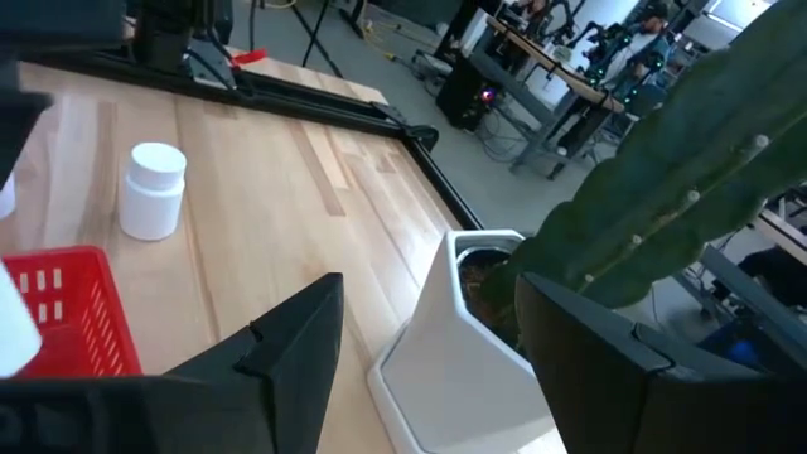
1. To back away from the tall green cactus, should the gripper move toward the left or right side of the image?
Left.
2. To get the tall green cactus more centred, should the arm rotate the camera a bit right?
Yes.
